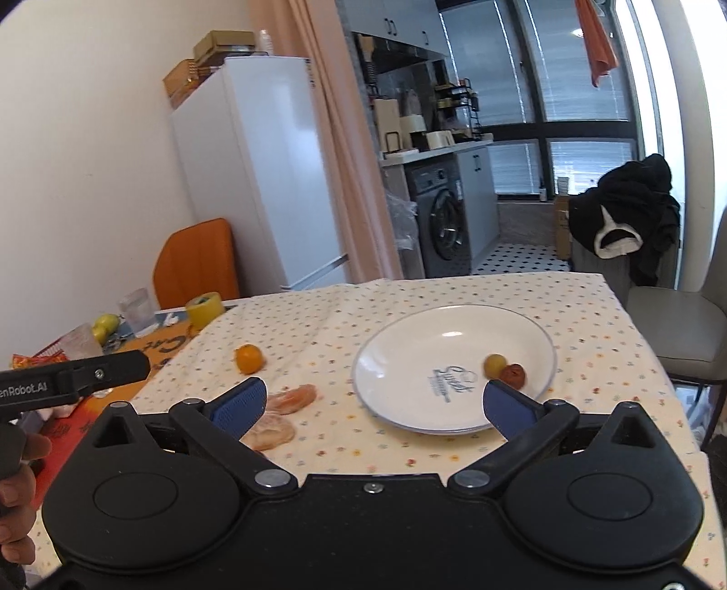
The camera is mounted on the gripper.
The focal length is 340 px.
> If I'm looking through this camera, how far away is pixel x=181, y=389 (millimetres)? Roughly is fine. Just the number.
420
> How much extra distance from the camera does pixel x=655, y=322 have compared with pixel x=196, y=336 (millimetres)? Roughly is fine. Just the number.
182
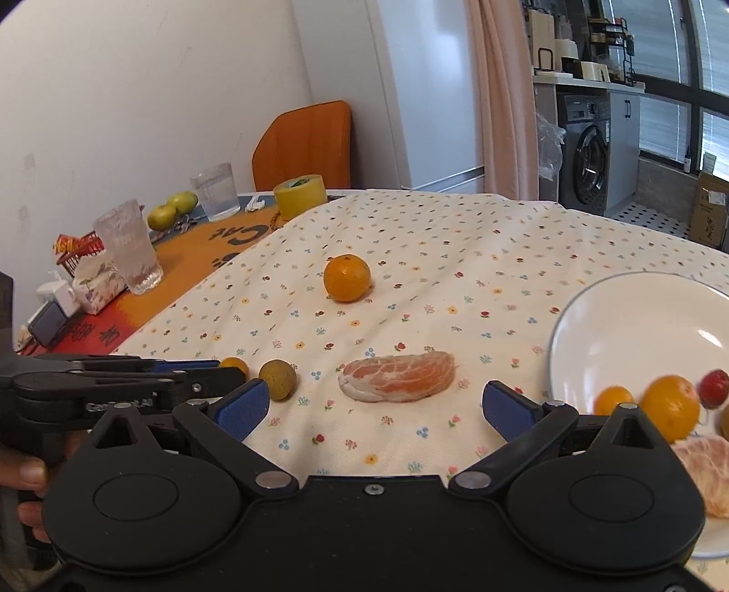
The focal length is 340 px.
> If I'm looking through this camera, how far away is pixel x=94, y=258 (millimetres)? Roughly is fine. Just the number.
397
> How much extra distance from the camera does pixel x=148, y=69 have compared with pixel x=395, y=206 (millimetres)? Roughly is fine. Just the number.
319
